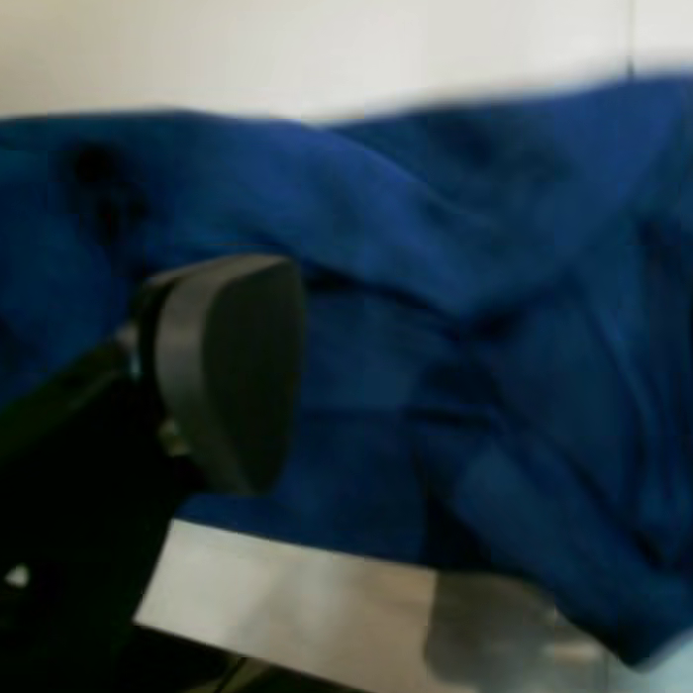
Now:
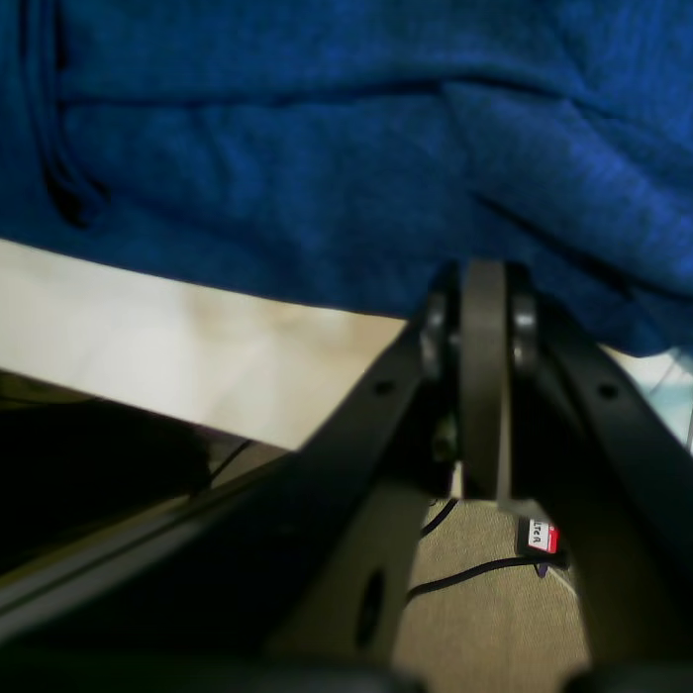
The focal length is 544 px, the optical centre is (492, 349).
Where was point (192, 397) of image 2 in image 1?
[225, 624]
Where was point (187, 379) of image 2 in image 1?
[222, 608]
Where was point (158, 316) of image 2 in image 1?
[203, 554]
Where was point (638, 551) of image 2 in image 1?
on the gripper
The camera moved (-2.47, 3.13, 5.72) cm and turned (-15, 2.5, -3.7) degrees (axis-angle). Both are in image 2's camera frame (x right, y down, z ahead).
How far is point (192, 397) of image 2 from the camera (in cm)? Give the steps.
Match in image 1: (225, 624)
Lens distortion: small
With the camera's turn undone = (225, 624) rotated by (15, -2.5, 3.7) degrees = (208, 450)
Disparity in y = 450 - 397 = 53 px
Pixels from centre = 450 - 349 = 101 px
Depth = (focal length * move down - pixels from centre * move ahead) / disparity = (544 * 3.13 - 101 * 5.72) / 53 = (1702.72 - 577.72) / 53 = 1125 / 53 = 21.2 cm
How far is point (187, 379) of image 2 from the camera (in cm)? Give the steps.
Match in image 1: (222, 608)
Lens distortion: small
With the camera's turn undone = (222, 608) rotated by (15, -2.5, 3.7) degrees = (204, 436)
Disparity in y = 436 - 379 = 57 px
Pixels from centre = 436 - 349 = 87 px
Depth = (focal length * move down - pixels from centre * move ahead) / disparity = (544 * 3.13 - 87 * 5.72) / 57 = (1702.72 - 497.64) / 57 = 1205.08 / 57 = 21.1 cm
